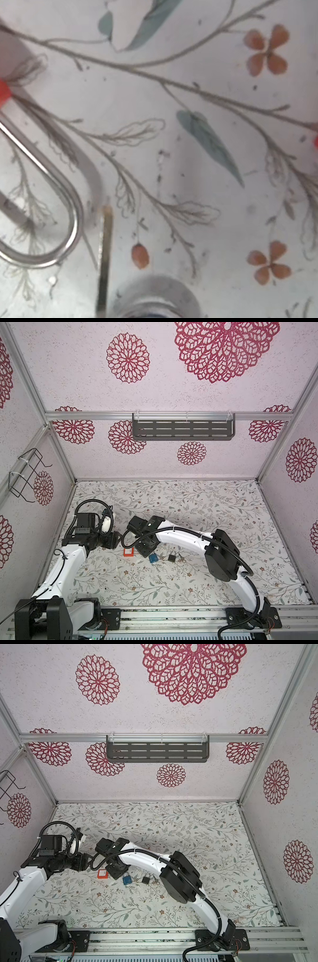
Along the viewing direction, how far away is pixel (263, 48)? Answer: ~0.120 m.
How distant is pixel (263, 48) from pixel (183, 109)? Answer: ~0.027 m.
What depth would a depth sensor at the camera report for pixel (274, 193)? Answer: ~0.131 m.
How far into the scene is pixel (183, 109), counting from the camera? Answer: ~0.120 m.
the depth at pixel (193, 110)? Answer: ~0.121 m.
